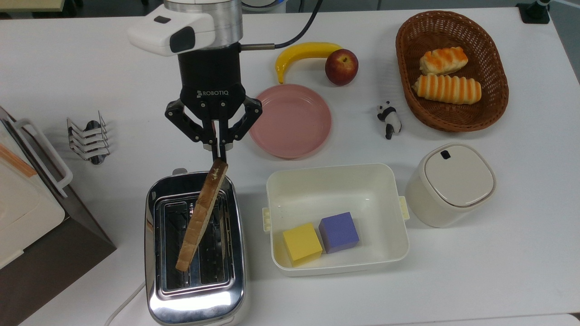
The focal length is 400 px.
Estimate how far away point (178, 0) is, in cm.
42.9
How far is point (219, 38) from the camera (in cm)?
45.0
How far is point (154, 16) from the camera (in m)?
0.437
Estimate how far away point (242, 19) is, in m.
0.471
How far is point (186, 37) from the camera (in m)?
0.424
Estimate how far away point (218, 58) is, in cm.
46.7
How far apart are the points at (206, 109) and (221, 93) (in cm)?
2.9
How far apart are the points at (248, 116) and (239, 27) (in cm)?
11.9
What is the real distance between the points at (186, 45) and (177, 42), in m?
0.011
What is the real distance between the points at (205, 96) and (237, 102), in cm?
4.1
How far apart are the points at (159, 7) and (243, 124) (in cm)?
17.5
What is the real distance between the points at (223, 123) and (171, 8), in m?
0.155
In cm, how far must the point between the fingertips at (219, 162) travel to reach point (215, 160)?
1.7
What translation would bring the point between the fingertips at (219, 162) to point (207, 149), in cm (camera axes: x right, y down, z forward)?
-1.3, -1.9, -2.3
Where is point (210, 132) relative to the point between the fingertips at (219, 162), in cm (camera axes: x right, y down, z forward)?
-0.6, -4.1, -4.2
